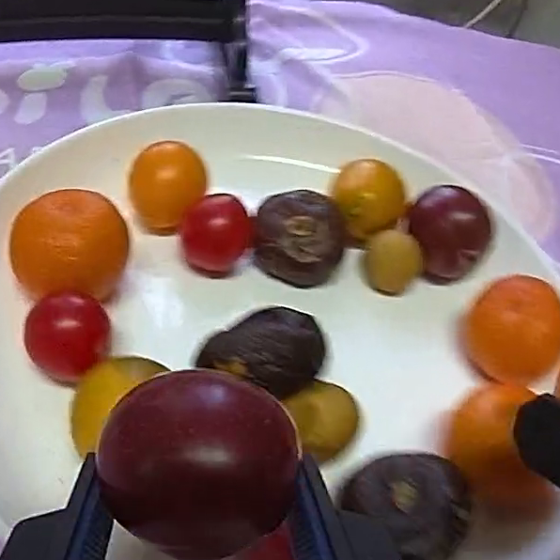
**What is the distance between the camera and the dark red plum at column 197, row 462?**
9.5 centimeters

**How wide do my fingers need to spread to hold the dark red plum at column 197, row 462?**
3.5 centimeters

